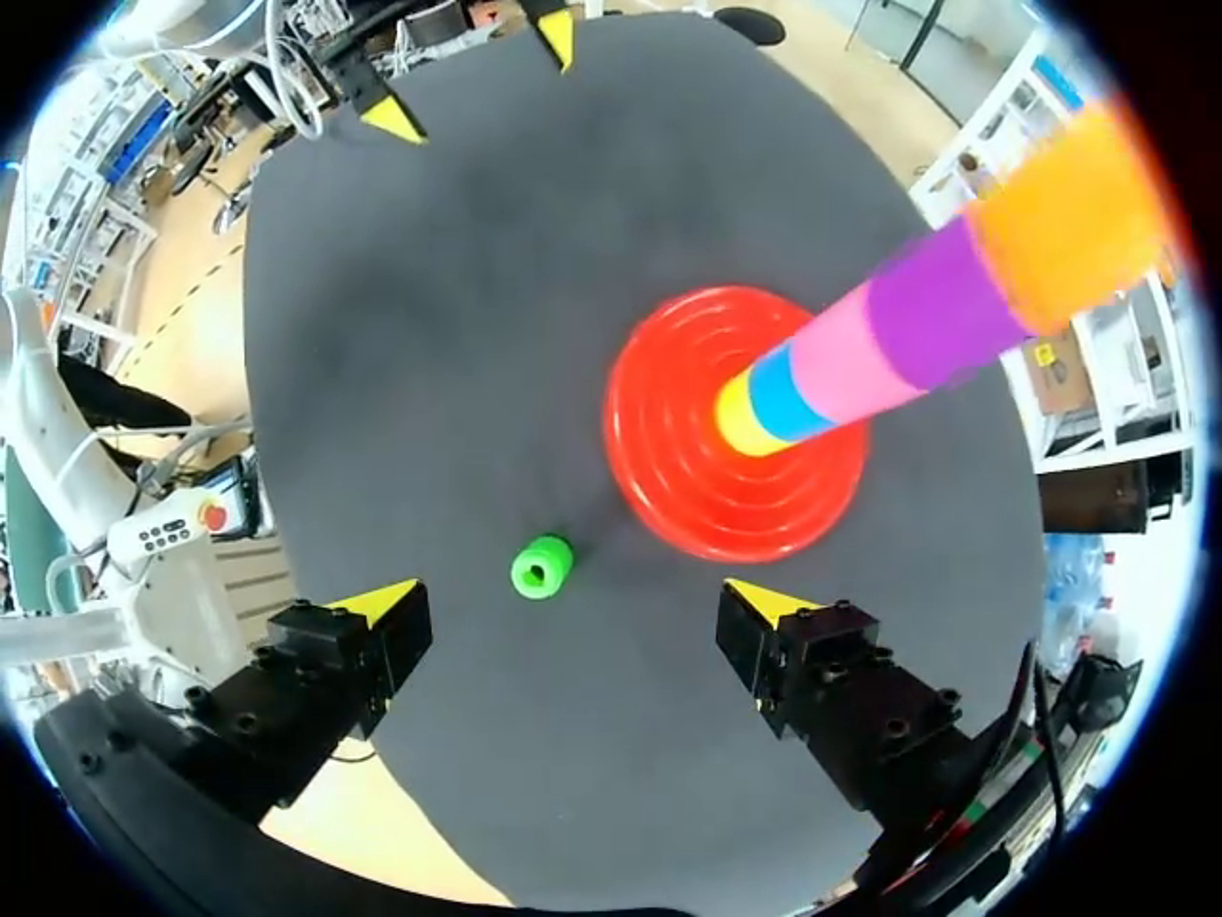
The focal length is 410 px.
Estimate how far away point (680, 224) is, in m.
0.255
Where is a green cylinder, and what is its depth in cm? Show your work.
Position in the image: (545, 566)
Edges: (523, 547), (562, 586)
Size in the image = sqrt((562 - 523)^2 + (586 - 547)^2) = 55 px
True size ≈ 2.6 cm
Distance = focal length * true size / size in the image = 410 * 2.6 / 55 = 19.4 cm
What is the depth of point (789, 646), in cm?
6.5
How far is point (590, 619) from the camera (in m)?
0.227
